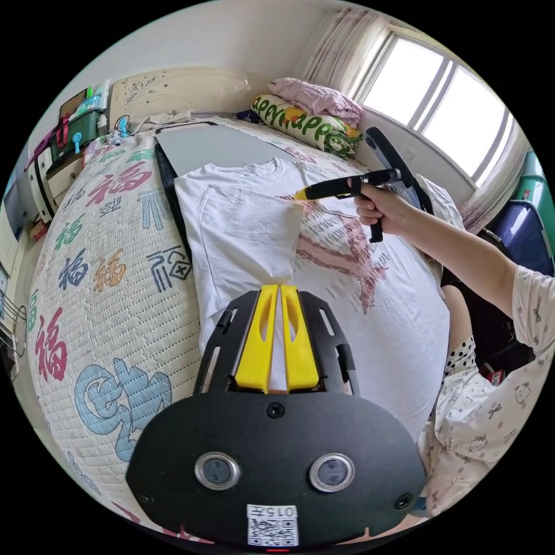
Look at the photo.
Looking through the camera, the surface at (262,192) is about 46.7 cm away.
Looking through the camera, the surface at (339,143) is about 136.4 cm away.
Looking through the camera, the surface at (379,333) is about 31.9 cm away.
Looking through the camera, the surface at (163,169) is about 44.1 cm away.
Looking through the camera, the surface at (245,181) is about 47.8 cm away.
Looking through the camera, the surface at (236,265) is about 30.9 cm away.
